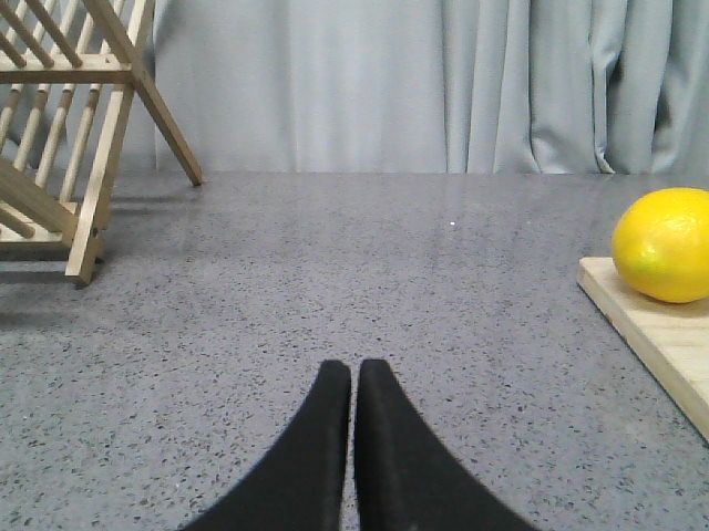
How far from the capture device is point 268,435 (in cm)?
24.5

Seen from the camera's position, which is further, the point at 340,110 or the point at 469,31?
the point at 340,110

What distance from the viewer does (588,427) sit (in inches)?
9.82

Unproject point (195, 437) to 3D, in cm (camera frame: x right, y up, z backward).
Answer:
(-7.1, -8.6, -24.4)

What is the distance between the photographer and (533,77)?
0.667 metres

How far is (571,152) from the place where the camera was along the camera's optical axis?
0.688 meters

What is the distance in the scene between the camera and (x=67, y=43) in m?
0.423

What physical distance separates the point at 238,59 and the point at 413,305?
0.437 m

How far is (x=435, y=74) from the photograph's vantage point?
0.662 m

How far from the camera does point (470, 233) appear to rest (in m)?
0.488

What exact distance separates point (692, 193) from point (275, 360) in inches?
10.06

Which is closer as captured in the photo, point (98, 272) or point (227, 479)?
point (227, 479)

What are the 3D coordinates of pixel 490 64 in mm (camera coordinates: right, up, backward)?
(159, 210, -645)

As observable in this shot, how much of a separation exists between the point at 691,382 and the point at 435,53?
1.639 feet

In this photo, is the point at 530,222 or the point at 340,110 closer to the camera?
the point at 530,222

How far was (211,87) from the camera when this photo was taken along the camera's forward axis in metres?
0.670

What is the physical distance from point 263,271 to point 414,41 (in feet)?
1.242
